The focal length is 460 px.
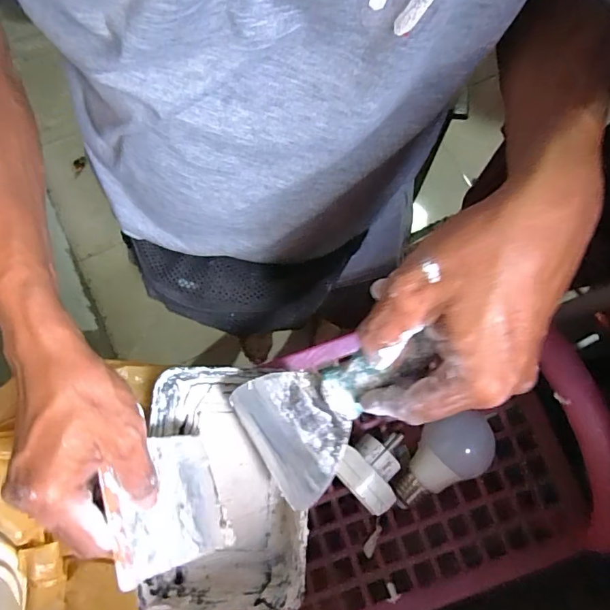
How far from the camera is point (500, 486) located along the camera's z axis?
37.6 cm

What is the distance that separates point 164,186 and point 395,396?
0.21 metres

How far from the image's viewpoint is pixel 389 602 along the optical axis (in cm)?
35.3

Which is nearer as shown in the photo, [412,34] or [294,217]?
[412,34]

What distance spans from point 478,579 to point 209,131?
0.38 m

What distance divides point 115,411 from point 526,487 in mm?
318

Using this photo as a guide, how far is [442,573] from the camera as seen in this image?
1.178 feet

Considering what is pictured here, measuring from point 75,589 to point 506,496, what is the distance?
0.33 meters

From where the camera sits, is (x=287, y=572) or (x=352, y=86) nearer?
(x=352, y=86)

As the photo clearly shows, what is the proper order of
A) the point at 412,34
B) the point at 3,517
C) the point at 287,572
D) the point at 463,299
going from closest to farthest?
the point at 463,299
the point at 412,34
the point at 3,517
the point at 287,572

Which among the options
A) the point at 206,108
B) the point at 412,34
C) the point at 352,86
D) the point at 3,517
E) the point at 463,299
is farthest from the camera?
the point at 3,517

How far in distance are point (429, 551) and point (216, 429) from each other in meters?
0.20

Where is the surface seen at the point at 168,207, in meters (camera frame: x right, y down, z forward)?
(-0.099, -0.071, 0.336)

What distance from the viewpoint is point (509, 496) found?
0.37m

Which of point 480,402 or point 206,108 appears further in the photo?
point 206,108

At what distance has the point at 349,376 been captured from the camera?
0.860 feet

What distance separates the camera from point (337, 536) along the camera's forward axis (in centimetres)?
37.1

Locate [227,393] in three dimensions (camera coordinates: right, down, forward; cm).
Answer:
(-6.5, 7.4, 39.1)

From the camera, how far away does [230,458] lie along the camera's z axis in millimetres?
377

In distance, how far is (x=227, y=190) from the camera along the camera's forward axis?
304 millimetres

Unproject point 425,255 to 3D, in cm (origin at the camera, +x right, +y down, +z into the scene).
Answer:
(5.1, -2.1, 19.5)

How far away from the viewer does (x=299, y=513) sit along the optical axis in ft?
1.09

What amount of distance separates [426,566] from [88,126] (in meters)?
0.42
